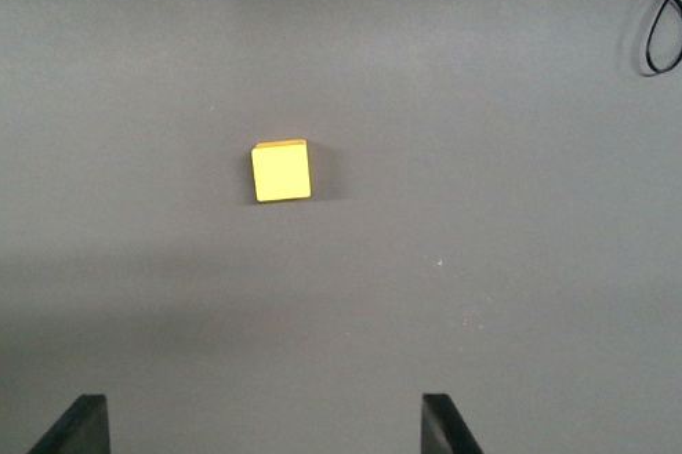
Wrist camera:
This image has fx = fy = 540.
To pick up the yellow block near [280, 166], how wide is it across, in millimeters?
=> About 50 mm, judging by the image.
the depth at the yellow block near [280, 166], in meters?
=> 0.497 m, roughly.
